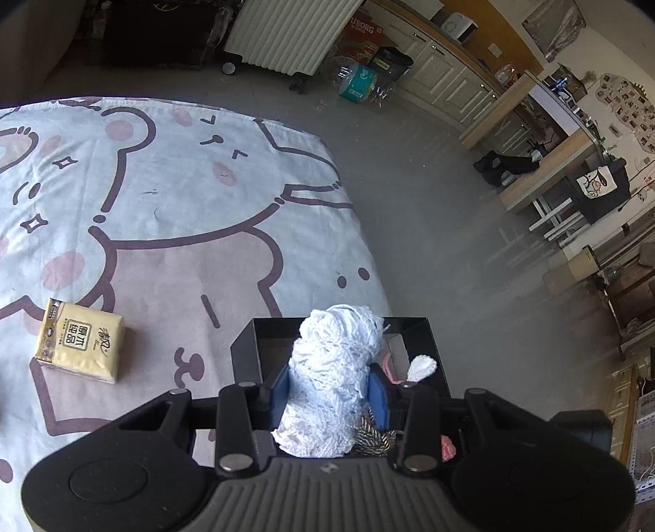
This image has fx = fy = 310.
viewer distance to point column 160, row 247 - 11.4 in
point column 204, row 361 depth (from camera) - 9.9 in
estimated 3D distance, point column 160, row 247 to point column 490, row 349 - 33.9 in
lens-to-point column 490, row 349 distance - 31.4 in
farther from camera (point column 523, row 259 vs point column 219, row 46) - point column 523, row 259
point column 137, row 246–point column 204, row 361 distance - 5.4 in
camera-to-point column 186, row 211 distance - 12.9 in
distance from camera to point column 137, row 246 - 10.8 in
